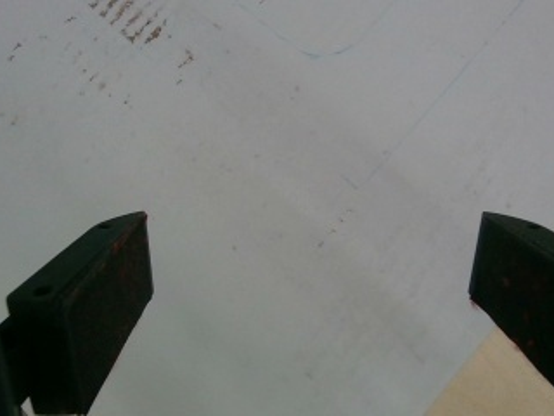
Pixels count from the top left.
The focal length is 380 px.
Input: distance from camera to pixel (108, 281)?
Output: About 2.9 inches.
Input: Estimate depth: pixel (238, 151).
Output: About 10.1 inches.
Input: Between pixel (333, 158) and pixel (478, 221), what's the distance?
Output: About 4.0 inches.
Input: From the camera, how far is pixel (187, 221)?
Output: About 9.8 inches.
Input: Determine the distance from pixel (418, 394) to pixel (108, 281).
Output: About 8.5 inches.
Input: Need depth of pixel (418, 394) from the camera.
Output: About 8.9 inches.
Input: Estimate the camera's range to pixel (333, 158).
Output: About 10.0 inches.
